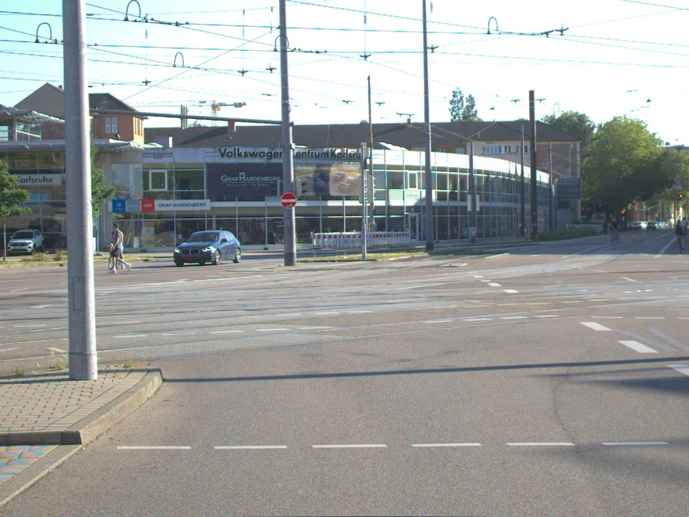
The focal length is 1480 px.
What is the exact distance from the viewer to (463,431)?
37.8 feet

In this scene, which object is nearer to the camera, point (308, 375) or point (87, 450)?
point (87, 450)

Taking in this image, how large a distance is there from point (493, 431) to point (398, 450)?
126 cm

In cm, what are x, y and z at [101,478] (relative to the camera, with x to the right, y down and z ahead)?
(-151, 136, 921)

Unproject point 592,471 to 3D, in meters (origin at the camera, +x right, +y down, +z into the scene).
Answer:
(1.62, 1.38, 9.61)

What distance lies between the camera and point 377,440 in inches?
431

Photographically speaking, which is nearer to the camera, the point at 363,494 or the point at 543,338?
the point at 363,494

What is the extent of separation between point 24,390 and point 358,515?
5792 millimetres

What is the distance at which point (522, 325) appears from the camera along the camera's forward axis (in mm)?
22137

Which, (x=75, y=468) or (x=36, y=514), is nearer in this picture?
(x=36, y=514)

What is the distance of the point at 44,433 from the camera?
1035cm

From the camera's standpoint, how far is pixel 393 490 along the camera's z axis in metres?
8.89

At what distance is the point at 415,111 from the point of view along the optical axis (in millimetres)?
55403

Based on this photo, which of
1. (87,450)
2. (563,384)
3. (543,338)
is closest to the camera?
(87,450)

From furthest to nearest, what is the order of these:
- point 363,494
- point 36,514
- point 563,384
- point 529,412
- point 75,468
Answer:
1. point 563,384
2. point 529,412
3. point 75,468
4. point 363,494
5. point 36,514

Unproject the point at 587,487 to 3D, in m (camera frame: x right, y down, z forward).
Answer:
(1.48, 1.39, 9.01)

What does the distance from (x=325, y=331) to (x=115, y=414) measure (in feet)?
33.8

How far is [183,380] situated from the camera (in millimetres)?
14790

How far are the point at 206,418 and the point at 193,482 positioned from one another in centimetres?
292

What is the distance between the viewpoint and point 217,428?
11.5 meters

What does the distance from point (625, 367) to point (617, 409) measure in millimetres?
3572

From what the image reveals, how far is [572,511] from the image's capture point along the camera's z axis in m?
8.13

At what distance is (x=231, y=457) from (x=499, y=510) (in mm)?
2451
